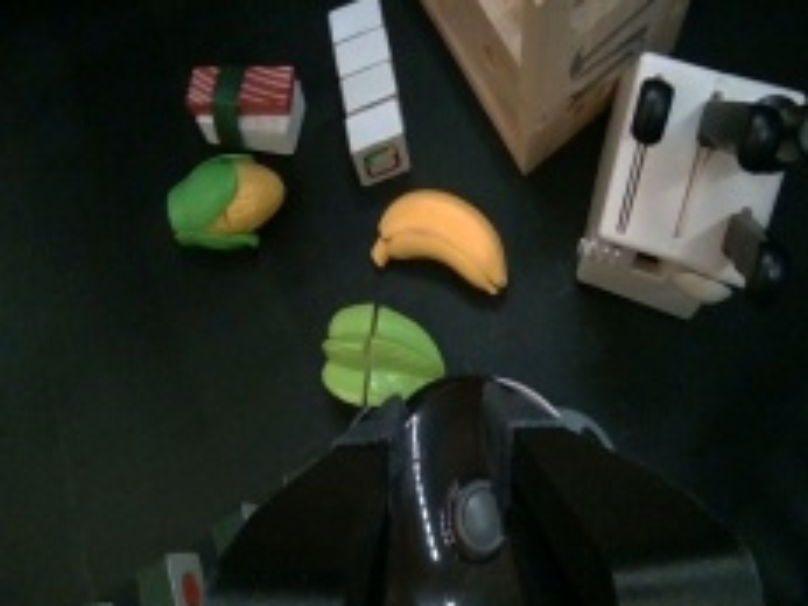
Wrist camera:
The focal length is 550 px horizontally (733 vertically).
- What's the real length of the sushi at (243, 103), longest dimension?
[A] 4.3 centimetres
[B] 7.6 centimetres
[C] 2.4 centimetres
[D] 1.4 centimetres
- [B] 7.6 centimetres
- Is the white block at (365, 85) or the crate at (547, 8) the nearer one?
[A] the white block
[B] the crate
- [B] the crate
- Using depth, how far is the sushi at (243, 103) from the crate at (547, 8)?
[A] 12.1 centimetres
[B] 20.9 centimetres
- [B] 20.9 centimetres
